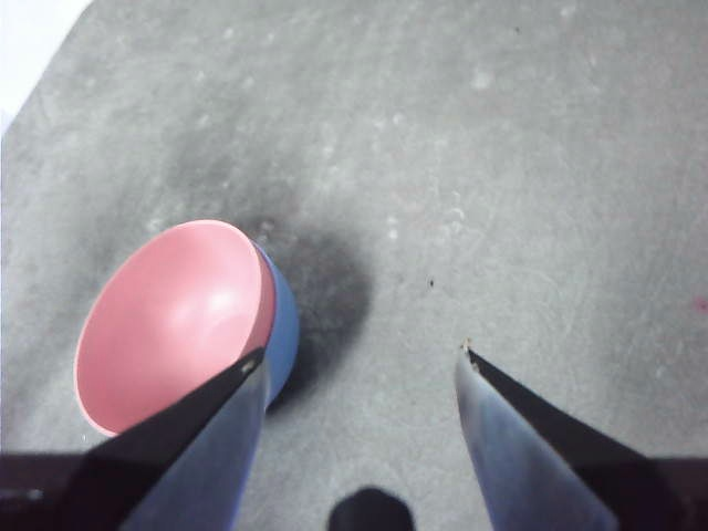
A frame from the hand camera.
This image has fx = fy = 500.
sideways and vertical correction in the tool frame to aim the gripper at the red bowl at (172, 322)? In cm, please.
14.9 cm to the left, 11.2 cm down
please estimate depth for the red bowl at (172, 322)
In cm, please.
about 39.1 cm
